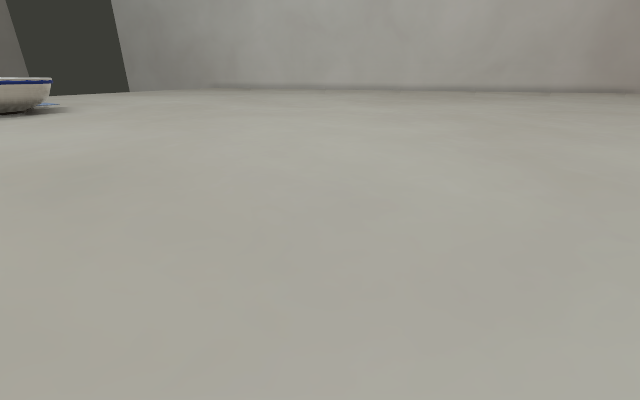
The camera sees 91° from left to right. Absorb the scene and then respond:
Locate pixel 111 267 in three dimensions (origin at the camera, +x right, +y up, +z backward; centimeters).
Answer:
(-7.2, -2.3, -10.9)

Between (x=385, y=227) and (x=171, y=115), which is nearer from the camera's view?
(x=385, y=227)

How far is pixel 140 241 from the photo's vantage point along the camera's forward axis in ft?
0.415

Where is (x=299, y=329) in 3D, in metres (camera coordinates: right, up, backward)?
(-0.005, -0.034, -0.083)

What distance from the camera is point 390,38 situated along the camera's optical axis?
1500 millimetres

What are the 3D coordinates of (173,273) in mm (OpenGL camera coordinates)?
(-49, -25, -106)

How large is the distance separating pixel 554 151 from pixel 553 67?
1.448 meters

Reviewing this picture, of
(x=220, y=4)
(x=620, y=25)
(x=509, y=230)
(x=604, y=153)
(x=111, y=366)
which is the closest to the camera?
(x=111, y=366)

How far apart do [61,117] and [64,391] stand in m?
0.596

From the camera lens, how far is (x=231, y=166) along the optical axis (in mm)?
232

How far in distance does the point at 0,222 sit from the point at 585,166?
1.172 ft

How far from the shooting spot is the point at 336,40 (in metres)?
1.570

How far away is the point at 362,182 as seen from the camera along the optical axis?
198 mm

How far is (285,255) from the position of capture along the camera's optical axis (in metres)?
0.117

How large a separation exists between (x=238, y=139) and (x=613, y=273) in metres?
0.306

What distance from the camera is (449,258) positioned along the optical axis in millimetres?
115

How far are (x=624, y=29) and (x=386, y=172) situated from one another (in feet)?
5.580

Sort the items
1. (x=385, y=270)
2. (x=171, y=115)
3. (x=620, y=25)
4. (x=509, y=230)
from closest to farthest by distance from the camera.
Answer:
(x=385, y=270)
(x=509, y=230)
(x=171, y=115)
(x=620, y=25)

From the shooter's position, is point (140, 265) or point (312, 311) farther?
point (140, 265)

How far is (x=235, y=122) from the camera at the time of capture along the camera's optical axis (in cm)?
45.6

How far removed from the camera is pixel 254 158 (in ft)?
0.838

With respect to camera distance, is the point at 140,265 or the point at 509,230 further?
the point at 509,230

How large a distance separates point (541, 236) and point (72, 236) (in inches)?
7.68
